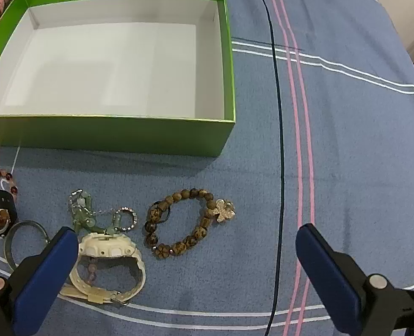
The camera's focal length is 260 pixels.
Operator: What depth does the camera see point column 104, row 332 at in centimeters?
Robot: 19.3 cm
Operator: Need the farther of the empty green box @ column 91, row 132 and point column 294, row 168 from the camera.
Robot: Point column 294, row 168
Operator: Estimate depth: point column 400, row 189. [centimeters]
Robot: 28.1 cm
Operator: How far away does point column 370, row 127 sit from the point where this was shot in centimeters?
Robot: 30.4 cm
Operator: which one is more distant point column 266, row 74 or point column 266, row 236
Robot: Point column 266, row 74
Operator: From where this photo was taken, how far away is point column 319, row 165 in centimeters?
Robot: 27.5 cm
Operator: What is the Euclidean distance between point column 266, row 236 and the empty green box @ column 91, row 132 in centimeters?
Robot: 18.7 cm
